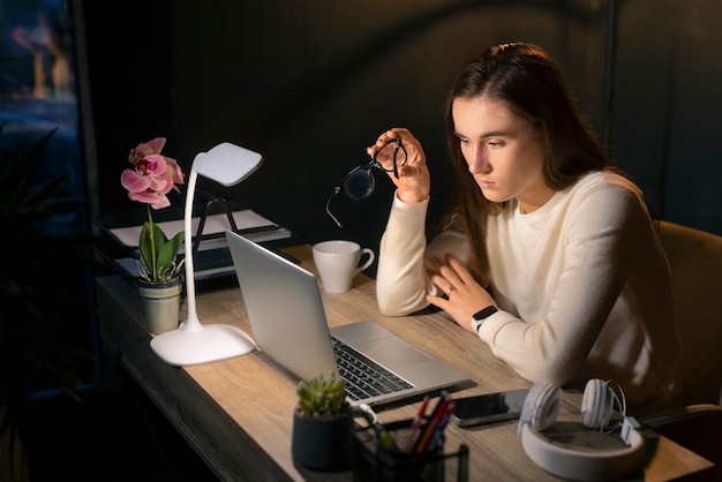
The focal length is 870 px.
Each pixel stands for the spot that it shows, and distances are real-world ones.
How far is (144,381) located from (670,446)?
115 centimetres

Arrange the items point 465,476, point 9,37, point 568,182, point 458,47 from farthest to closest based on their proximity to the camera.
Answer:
point 458,47
point 9,37
point 568,182
point 465,476

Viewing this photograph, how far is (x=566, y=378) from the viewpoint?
61.8 inches

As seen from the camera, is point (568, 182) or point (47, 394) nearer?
point (568, 182)

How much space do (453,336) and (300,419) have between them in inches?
25.1

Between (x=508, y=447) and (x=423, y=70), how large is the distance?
5.97 ft

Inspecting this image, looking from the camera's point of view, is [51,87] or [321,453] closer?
[321,453]

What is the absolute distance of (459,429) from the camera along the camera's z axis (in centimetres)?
140

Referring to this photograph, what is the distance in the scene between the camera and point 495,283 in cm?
203

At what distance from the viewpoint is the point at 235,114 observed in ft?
8.63

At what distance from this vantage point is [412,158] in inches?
74.9

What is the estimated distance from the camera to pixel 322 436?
124 centimetres

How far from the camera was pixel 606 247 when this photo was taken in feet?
5.26

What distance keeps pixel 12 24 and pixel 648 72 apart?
6.97ft

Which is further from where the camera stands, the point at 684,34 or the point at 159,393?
the point at 684,34

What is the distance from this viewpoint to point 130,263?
211 centimetres

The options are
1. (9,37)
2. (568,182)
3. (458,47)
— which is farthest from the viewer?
(458,47)

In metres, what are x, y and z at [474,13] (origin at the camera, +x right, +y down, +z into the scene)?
(0.39, -0.79, 2.99)

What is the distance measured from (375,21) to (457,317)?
4.31ft

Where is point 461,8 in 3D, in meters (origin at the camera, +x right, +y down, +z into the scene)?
(0.35, -0.80, 2.96)

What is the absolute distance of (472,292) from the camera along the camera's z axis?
1822mm

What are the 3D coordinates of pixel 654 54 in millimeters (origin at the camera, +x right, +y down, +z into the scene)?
(1039, -659, 3062)

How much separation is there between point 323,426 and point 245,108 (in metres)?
1.58
